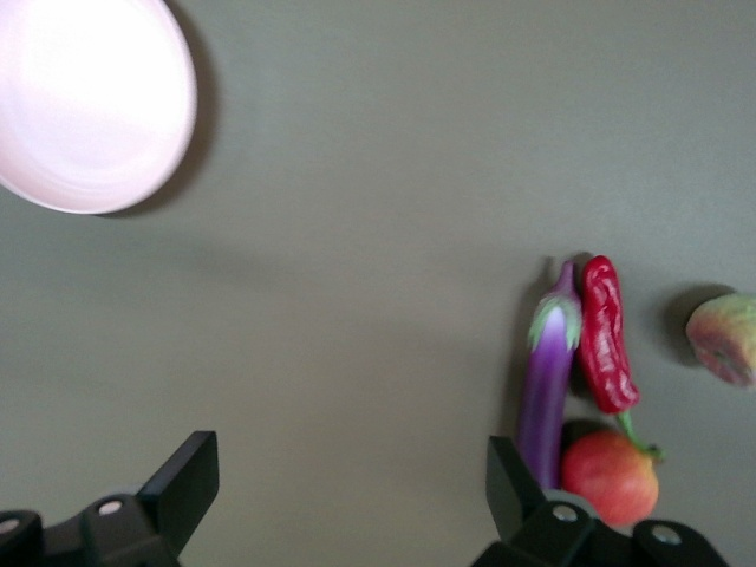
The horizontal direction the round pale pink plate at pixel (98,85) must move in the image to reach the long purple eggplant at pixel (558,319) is right.
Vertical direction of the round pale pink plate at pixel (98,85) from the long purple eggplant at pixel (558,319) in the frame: up
